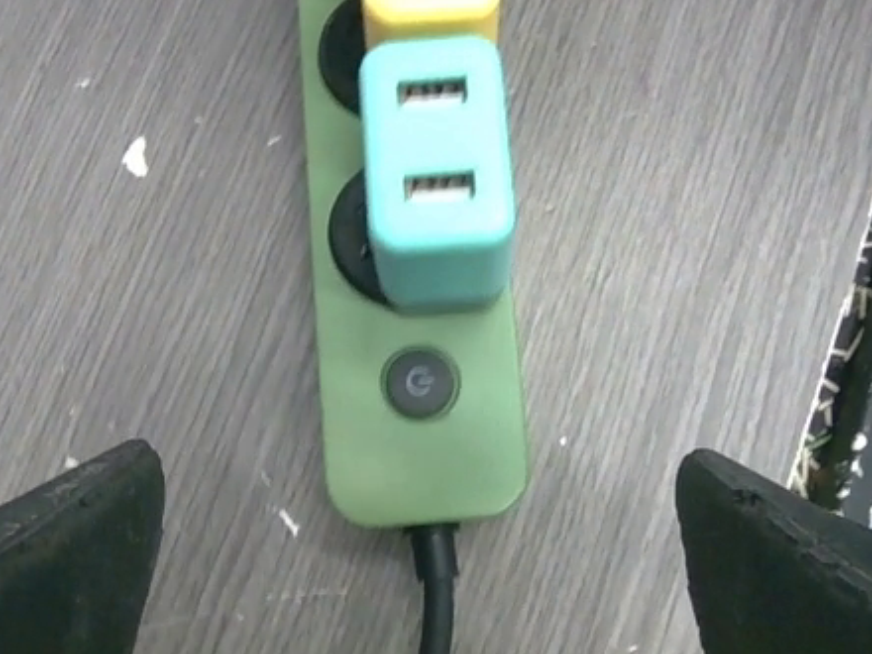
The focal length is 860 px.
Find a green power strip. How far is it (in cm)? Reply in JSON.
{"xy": [429, 466], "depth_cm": 18.6}
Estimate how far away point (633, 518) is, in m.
0.213
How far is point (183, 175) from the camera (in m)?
0.229
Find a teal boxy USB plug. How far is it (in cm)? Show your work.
Position in the image: (429, 88)
Opposite edges: (366, 180), (512, 169)
Apparent span = √((512 − 366)² + (180 − 169)²) = 146 px
True span ≈ 2.5 cm
Distance from the camera = focal length × true span ÷ apparent span = 860 × 2.5 ÷ 146 = 14.7 cm
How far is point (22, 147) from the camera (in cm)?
23.0
